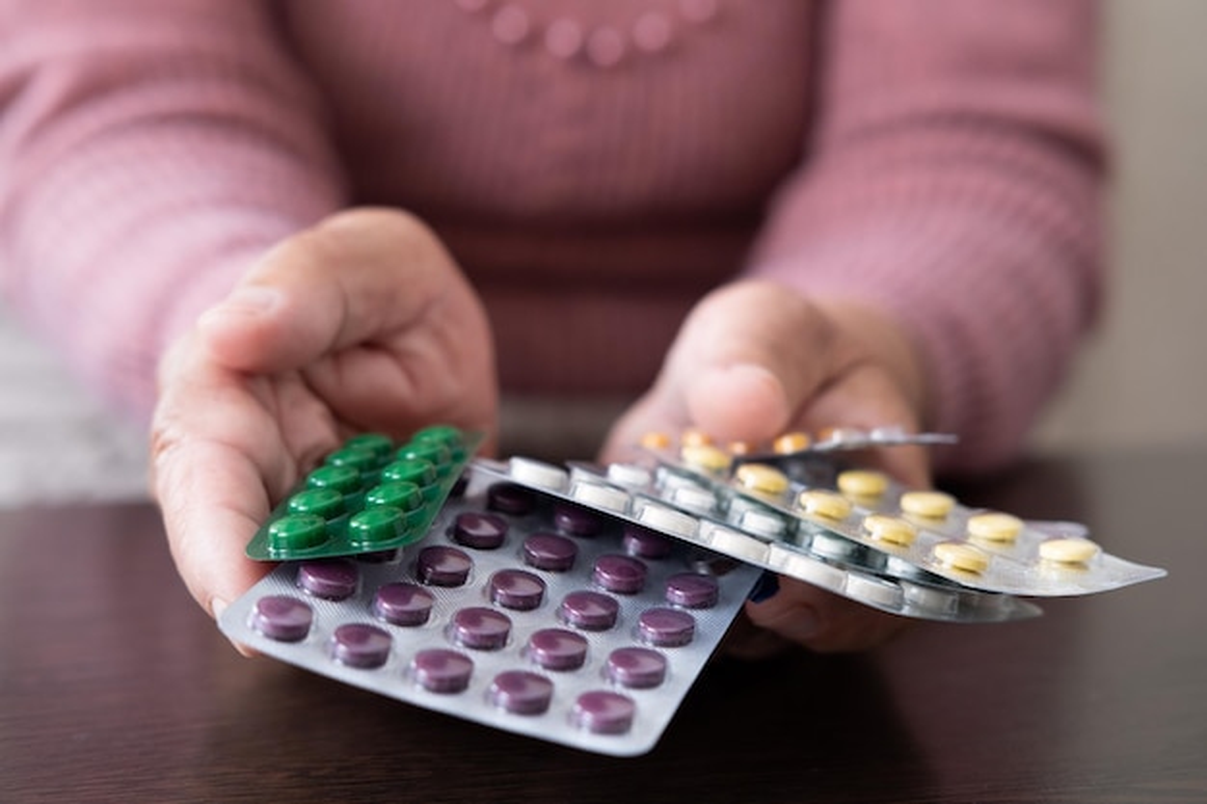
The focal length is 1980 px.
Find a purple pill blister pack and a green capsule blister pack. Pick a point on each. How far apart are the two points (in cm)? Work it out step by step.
Purple pill blister pack: pixel (509, 616), depth ≈ 32.2 cm
Green capsule blister pack: pixel (367, 496), depth ≈ 33.8 cm
Gap across the image ≈ 3.1 cm
Depth gap = 33.8 - 32.2 = 1.6 cm
Total distance = √(gap across the image² + depth gap²) = √(3.1² + 1.6²) = 3.5 cm
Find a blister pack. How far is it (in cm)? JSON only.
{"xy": [758, 538], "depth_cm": 33.9}
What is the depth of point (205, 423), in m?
0.36
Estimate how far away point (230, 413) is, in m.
0.36
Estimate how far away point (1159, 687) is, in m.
0.36
